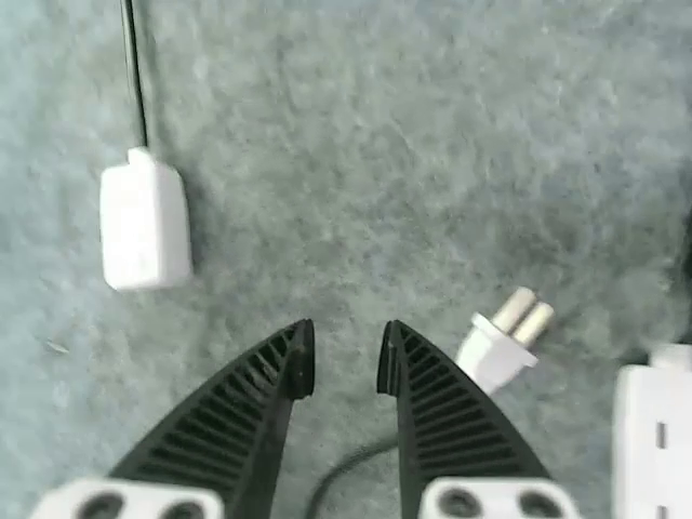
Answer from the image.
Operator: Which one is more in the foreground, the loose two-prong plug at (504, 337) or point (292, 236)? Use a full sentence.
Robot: The nearer to the camera, of the loose two-prong plug at (504, 337) and point (292, 236), is the loose two-prong plug at (504, 337).
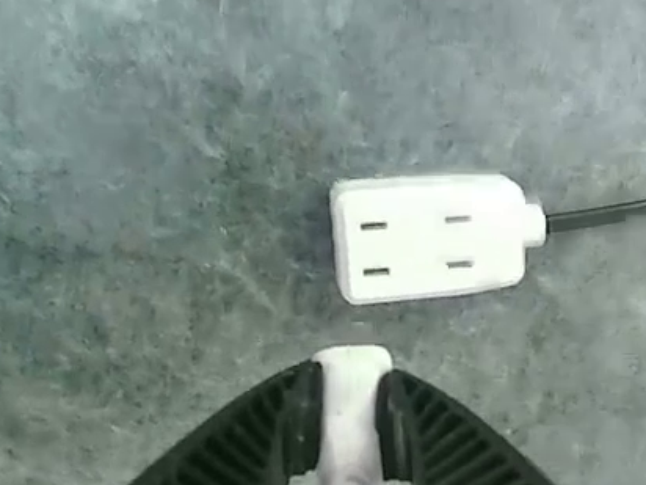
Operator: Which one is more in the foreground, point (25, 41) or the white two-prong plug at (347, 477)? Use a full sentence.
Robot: The nearer to the camera, of point (25, 41) and the white two-prong plug at (347, 477), is the white two-prong plug at (347, 477).
